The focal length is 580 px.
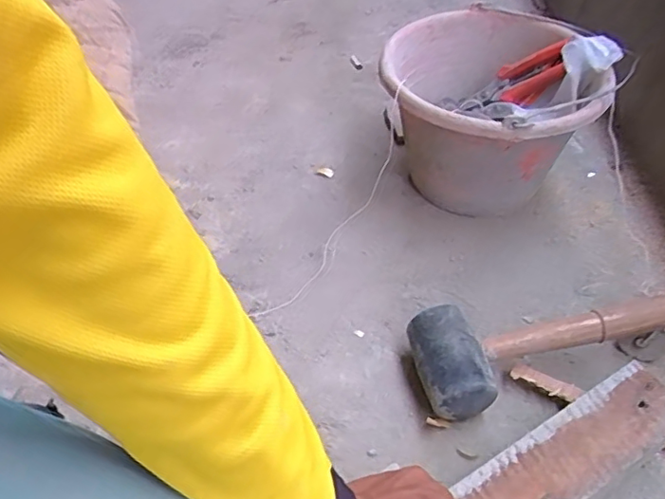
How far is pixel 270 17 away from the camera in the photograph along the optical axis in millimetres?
1079

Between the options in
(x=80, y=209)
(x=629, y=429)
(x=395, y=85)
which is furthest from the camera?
(x=395, y=85)

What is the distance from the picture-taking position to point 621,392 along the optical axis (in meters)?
0.461

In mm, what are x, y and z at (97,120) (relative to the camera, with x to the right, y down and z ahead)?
(-72, -40, 180)

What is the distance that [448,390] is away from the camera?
473 mm

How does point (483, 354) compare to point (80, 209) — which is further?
point (483, 354)

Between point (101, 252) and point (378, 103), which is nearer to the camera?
point (101, 252)

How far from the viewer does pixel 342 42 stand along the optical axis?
1.005 metres

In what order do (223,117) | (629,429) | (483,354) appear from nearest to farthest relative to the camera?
(629,429)
(483,354)
(223,117)

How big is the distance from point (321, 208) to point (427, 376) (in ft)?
0.921

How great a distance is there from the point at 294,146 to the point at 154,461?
0.592 meters

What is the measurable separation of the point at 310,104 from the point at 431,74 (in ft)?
0.607

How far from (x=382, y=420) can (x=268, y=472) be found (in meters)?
0.276

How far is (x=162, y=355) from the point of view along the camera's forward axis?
0.207 metres

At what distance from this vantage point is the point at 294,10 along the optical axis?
1.088 m

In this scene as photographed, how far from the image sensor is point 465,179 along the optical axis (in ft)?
2.113

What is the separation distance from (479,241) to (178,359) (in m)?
0.510

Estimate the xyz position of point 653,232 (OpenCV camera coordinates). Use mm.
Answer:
(392, -20, 704)

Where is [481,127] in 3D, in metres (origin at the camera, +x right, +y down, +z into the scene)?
(0.146, -0.119, 0.565)

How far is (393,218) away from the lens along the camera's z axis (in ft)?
2.285

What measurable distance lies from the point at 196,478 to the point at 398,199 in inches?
20.20

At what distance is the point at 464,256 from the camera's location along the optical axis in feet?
2.126

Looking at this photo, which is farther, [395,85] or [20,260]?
[395,85]
